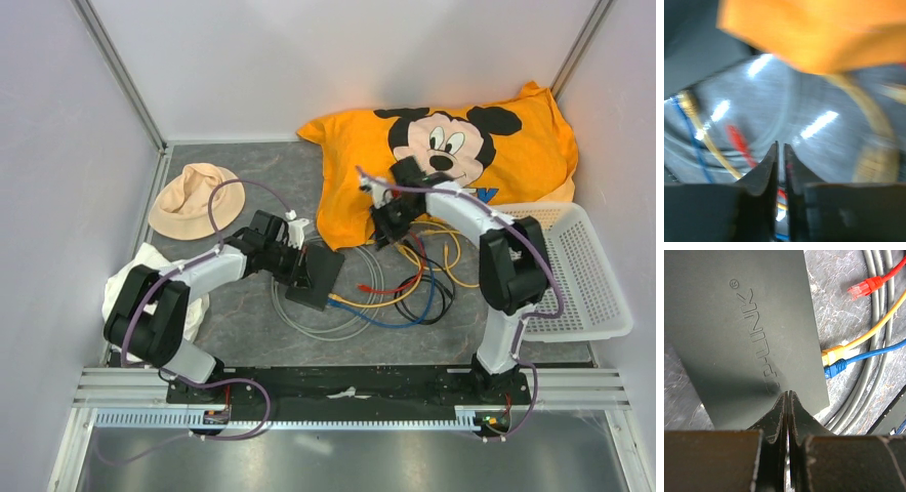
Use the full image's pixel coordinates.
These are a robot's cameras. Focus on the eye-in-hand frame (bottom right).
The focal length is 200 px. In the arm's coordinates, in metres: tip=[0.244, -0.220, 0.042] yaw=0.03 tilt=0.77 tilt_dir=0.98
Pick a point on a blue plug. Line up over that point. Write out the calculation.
Blue plug: at (835, 369)
Going straight down, the gripper lands at: (769, 383)
Error right in the image ≈ 0.062 m
Error up in the image ≈ 0.007 m
Image right, in the arm's axes = (cos(yaw), sin(yaw)) = (cos(0.03), sin(0.03)) = (1.000, 0.030)
Image up, in the arm's axes = (-sin(yaw), cos(yaw)) = (-0.030, 1.000)
Move = error right · image right + error up · image up = 0.062 · (1.000, 0.030) + 0.007 · (-0.030, 1.000) = (0.062, 0.009) m
Target = tip + move = (0.244, -0.220) + (0.062, 0.009) = (0.306, -0.211) m
Length of the move = √(0.062² + 0.009²) = 0.063 m
Lined up before the move (within 0.02 m)? 0.063 ≥ 0.02, so no
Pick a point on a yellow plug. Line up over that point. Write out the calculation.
Yellow plug: at (830, 356)
Going straight down, the gripper lands at: (769, 383)
Error right in the image ≈ 0.056 m
Error up in the image ≈ 0.021 m
Image right, in the arm's axes = (cos(yaw), sin(yaw)) = (cos(0.03), sin(0.03)) = (1.000, 0.030)
Image up, in the arm's axes = (-sin(yaw), cos(yaw)) = (-0.030, 1.000)
Move = error right · image right + error up · image up = 0.056 · (1.000, 0.030) + 0.021 · (-0.030, 1.000) = (0.055, 0.023) m
Target = tip + move = (0.244, -0.220) + (0.055, 0.023) = (0.299, -0.197) m
Length of the move = √(0.055² + 0.023²) = 0.060 m
Lined up before the move (within 0.02 m)? 0.060 ≥ 0.02, so no
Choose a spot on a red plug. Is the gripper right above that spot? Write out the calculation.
Red plug: at (863, 288)
Going straight down, the gripper lands at: (769, 383)
Error right in the image ≈ 0.092 m
Error up in the image ≈ 0.083 m
Image right, in the arm's axes = (cos(yaw), sin(yaw)) = (cos(0.03), sin(0.03)) = (1.000, 0.030)
Image up, in the arm's axes = (-sin(yaw), cos(yaw)) = (-0.030, 1.000)
Move = error right · image right + error up · image up = 0.092 · (1.000, 0.030) + 0.083 · (-0.030, 1.000) = (0.090, 0.086) m
Target = tip + move = (0.244, -0.220) + (0.090, 0.086) = (0.334, -0.134) m
Length of the move = √(0.090² + 0.086²) = 0.124 m
Lined up (within 0.02 m)? 0.124 ≥ 0.02, so no
